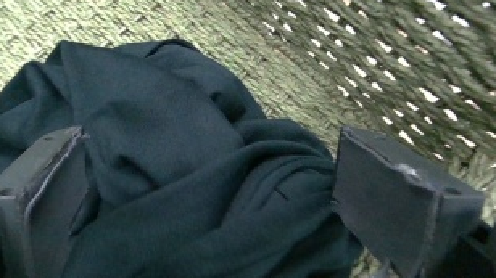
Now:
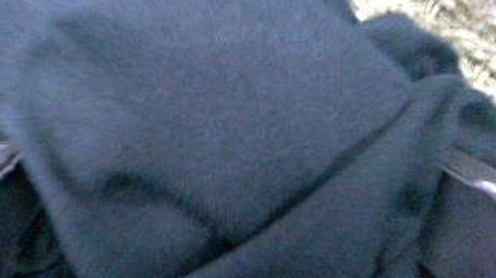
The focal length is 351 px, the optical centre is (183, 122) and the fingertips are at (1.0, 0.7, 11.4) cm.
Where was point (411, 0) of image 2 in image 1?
[311, 117]
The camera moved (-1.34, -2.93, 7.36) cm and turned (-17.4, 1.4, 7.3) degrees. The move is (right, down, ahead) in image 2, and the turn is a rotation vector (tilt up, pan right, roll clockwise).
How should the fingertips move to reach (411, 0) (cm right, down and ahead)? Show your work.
Same point in image 1: (311, 117)
Lens distortion: small
Corrected for the turn = (311, 117) rotated by (17.4, -1.4, -7.3) degrees = (300, -10)
Parallax in x = 300 − 411 = -111 px
Pixels from centre = 300 − 183 = 117 px
Depth = (focal length × move right − pixels from centre × move ahead) ÷ parallax = (351 × (-1.34) − 117 × 7.36) ÷ (-111) = (-470.34 − 861.12) ÷ (-111) = -1331.46 ÷ (-111) = 12.0 cm
Right of the camera = (x − centre x) × depth ÷ focal length = (411 − 183) × 12.0 ÷ 351 = 7.8 cm
Down from the camera = (y − centre y) × depth ÷ focal length = (0 − 122) × 12.0 ÷ 351 = -4.2 cm
Offset = (right, down, depth) − fingertips = (7.8, -4.2, 12.0) − (1.0, 0.7, 11.4) = (6.8, -4.9, 0.6) cm
Would the fingertips close on that exact spot? no
